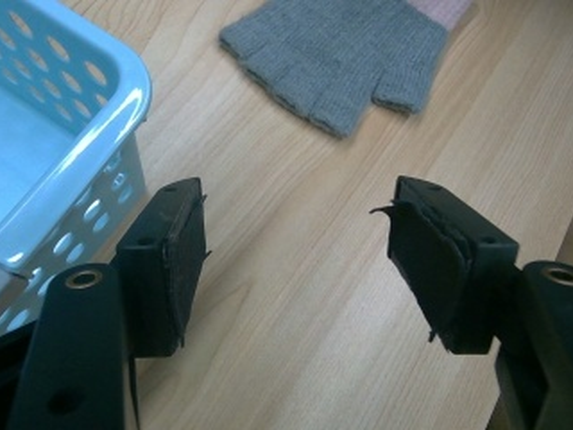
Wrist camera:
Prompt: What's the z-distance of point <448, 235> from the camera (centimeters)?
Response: The camera is 8.3 centimeters from point <448, 235>.

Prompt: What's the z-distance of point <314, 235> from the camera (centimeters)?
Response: The camera is 19.3 centimeters from point <314, 235>.

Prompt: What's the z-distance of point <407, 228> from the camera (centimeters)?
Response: The camera is 10.0 centimeters from point <407, 228>.

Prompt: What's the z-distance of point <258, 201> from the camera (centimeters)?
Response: The camera is 19.3 centimeters from point <258, 201>.

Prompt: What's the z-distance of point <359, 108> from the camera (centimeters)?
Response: The camera is 21.9 centimeters from point <359, 108>.

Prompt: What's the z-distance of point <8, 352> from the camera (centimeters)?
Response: The camera is 6.4 centimeters from point <8, 352>.

